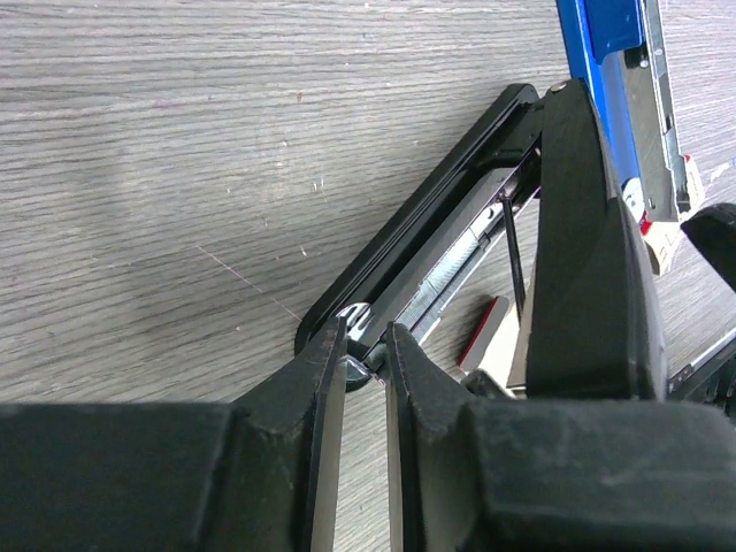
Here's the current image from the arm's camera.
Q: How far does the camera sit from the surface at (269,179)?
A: 0.142 meters
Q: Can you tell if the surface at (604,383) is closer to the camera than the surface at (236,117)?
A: Yes
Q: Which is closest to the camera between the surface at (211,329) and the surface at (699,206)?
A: The surface at (211,329)
